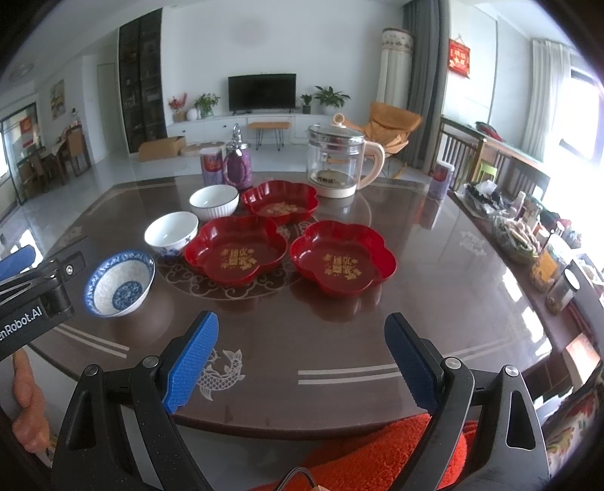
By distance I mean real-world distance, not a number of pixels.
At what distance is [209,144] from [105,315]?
287.5cm

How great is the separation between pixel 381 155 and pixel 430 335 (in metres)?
0.470

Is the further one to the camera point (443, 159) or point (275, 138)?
point (275, 138)

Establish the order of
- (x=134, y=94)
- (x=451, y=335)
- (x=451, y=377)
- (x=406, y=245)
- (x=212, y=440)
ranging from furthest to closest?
1. (x=134, y=94)
2. (x=406, y=245)
3. (x=451, y=335)
4. (x=212, y=440)
5. (x=451, y=377)

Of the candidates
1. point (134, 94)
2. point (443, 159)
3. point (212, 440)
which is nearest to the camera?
point (212, 440)

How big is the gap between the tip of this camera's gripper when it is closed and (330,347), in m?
0.195

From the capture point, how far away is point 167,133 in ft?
8.397

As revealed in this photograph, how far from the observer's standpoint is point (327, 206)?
0.580 metres

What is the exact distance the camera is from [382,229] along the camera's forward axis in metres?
0.512

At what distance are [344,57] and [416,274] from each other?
301.6 cm

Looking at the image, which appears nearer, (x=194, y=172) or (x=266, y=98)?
(x=194, y=172)

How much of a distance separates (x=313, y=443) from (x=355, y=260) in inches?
12.24

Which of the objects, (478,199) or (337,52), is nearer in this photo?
(478,199)

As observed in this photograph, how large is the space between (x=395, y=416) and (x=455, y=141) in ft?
7.826

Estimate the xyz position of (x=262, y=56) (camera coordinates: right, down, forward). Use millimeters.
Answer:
(-453, -2407, 2131)

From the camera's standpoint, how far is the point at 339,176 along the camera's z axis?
1.909 feet

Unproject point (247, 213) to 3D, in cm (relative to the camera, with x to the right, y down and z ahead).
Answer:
(-12.3, -8.6, 54.3)

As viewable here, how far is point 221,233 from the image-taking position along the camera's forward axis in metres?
0.450

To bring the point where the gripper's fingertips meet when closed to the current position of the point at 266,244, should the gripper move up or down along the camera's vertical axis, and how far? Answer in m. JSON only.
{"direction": "up", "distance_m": 0.047}

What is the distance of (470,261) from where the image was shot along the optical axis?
436mm

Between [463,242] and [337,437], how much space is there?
1.727 feet

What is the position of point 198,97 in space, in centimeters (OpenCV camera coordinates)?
(-134.6, -203.8, 241.6)

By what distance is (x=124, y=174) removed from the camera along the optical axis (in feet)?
7.356

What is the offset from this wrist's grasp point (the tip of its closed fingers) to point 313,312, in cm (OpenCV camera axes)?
(2.0, 5.8, 20.9)

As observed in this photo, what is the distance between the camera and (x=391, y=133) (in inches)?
70.59

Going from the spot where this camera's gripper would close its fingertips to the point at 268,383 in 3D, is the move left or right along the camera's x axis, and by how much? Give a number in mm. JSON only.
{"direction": "left", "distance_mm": 39}

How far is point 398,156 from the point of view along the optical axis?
242.3cm
